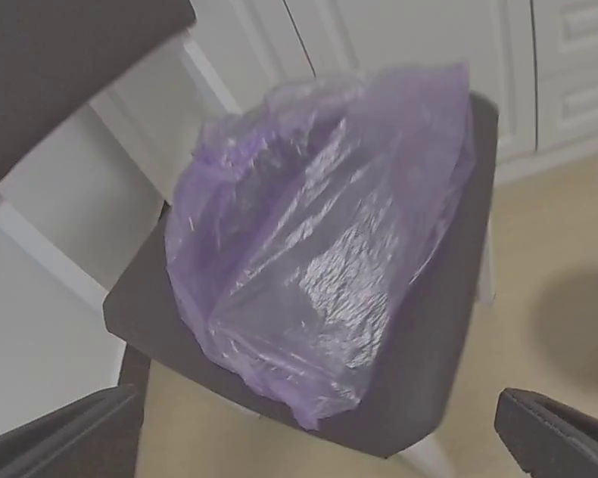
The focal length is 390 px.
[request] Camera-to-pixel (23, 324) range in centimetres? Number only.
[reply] 63.4
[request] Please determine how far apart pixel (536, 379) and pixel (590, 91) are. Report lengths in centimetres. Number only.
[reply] 58.1
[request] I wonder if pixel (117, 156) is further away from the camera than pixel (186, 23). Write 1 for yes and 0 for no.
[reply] 1
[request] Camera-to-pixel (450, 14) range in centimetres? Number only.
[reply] 55.2
